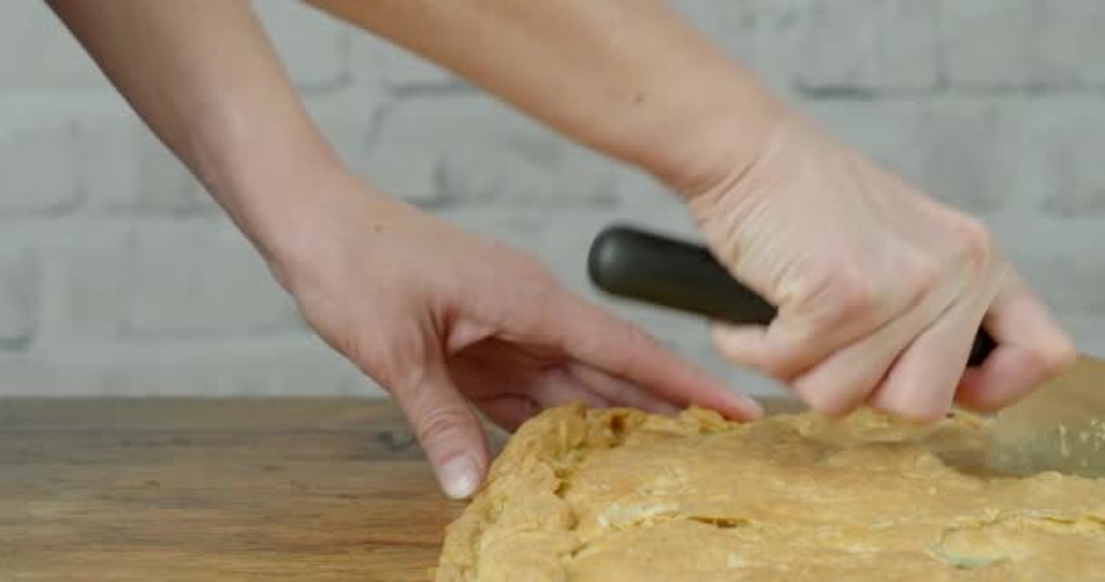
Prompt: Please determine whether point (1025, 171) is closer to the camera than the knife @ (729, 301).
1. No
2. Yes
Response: 1

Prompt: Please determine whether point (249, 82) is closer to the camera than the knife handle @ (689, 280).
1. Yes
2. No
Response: 2

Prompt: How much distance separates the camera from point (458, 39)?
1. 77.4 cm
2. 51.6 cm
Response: 1

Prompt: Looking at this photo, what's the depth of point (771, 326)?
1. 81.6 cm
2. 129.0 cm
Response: 1

